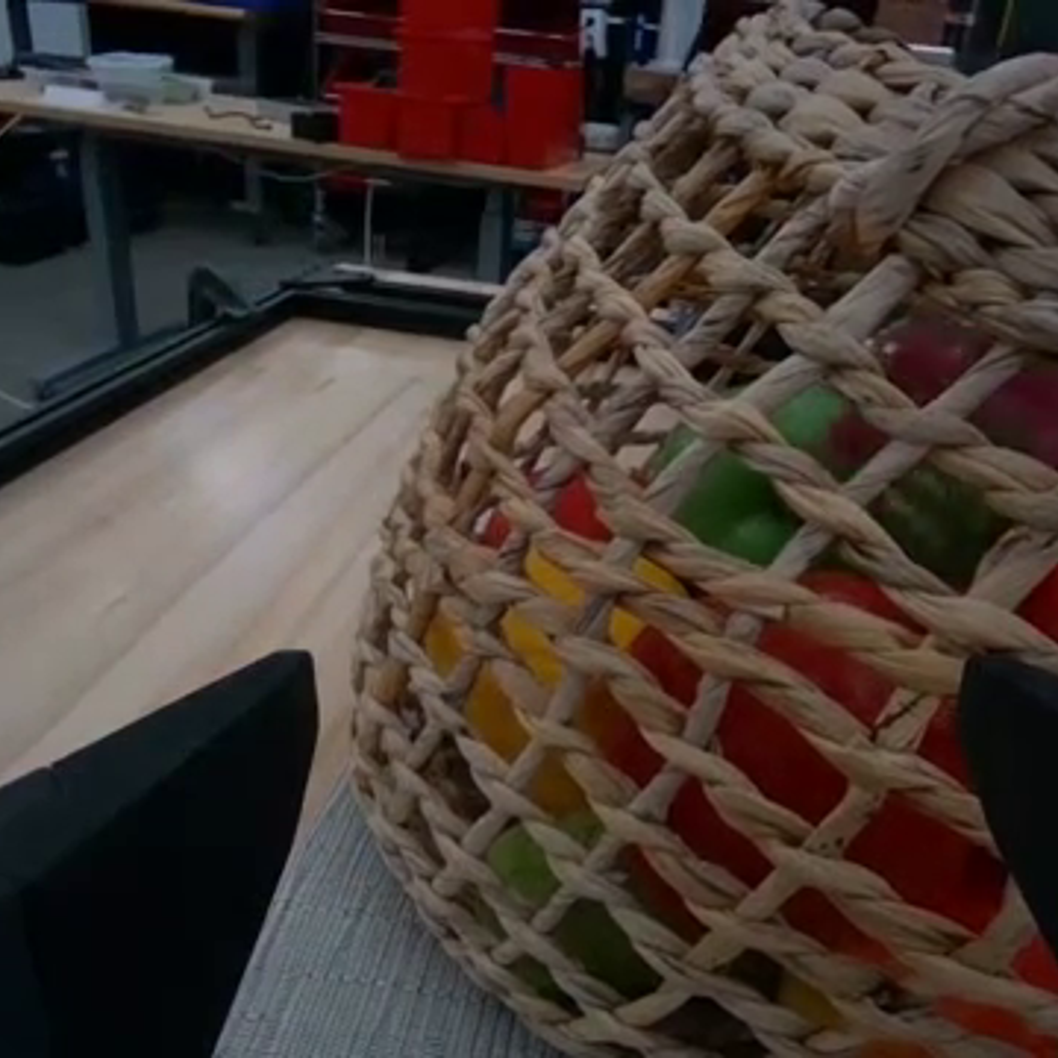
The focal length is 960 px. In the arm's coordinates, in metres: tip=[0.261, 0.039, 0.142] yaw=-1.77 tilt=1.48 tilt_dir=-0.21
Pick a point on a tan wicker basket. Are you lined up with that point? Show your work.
Tan wicker basket: at (844, 189)
Where the gripper would land, going straight down: below the picture
Offset right in the picture: about 0.024 m
Offset up in the picture: about 0.054 m
Picture right, in the arm's axes = (cos(yaw), sin(yaw)) = (cos(-1.77), sin(-1.77)) = (-0.198, -0.980)
Picture up, in the arm's axes = (-sin(yaw), cos(yaw)) = (0.980, -0.198)
Move = offset right * picture right + offset up * picture up = 0.024 * (-0.198, -0.980) + 0.054 * (0.980, -0.198) = (0.048, -0.034) m
Target = tip + move = (0.261, 0.039) + (0.048, -0.034) = (0.309, 0.005) m
Distance to move = sqrt(0.048^2 + (-0.034)^2) = 0.059 m
Lined up (within 0.02 m)? 0.059 >= 0.02, so no
